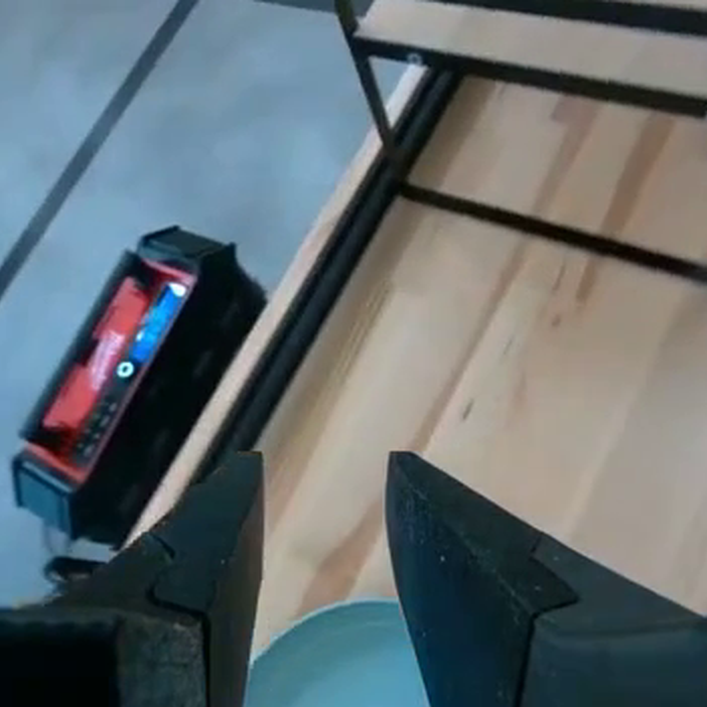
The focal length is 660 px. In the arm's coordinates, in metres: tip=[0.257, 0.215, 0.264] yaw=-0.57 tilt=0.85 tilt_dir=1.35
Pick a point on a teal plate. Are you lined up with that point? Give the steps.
Teal plate: at (335, 675)
Spot straight below the gripper: (489, 611)
Error right in the picture ≈ -0.084 m
Error up in the picture ≈ -0.030 m
Picture right, in the arm's axes = (cos(yaw), sin(yaw)) = (cos(-0.57), sin(-0.57)) = (0.842, -0.540)
Picture up, in the arm's axes = (-sin(yaw), cos(yaw)) = (0.540, 0.842)
Move = error right × picture right + error up × picture up = -0.084 × (0.842, -0.540) + (-0.030) × (0.540, 0.842) = (-0.087, 0.020) m
Goal = tip + move = (0.257, 0.215) + (-0.087, 0.020) = (0.170, 0.235) m
Length of the move = √((-0.087)² + 0.020²) = 0.089 m
Lined up (within 0.02 m)? 0.089 ≥ 0.02, so no
